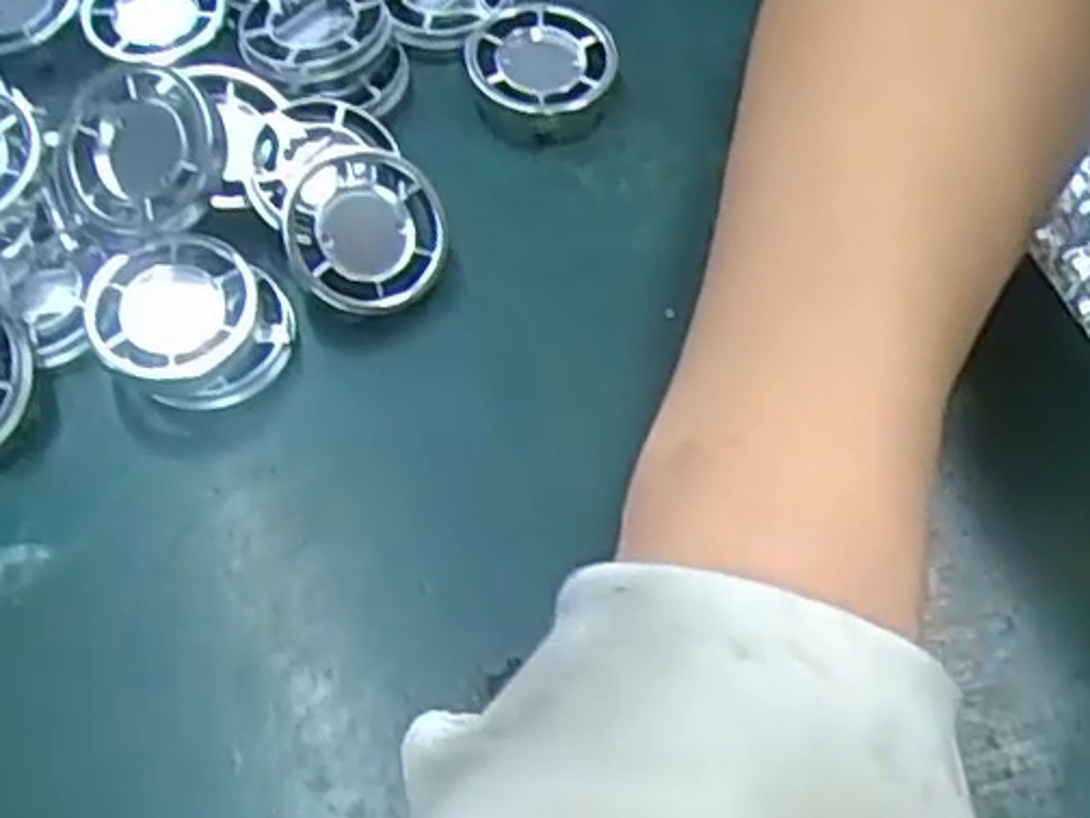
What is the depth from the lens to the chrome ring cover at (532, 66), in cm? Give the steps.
Opposite edges: (463, 59), (619, 59)
Physical size parallel to the image plane ≈ 4.1 cm
Apparent size = 619 - 463 = 156 px
Focal length ≈ 1300 px
Depth = focal length · physical size / apparent size = 1300 · 4.1 / 156 = 34.2 cm
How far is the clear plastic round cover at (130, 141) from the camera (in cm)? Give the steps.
Opposite edges: (137, 64), (138, 238)
Physical size parallel to the image plane ≈ 4.0 cm
Apparent size = √((138 - 137)² + (238 - 64)²) = 174 px
Depth = focal length · physical size / apparent size = 1300 · 4.0 / 174 = 29.9 cm
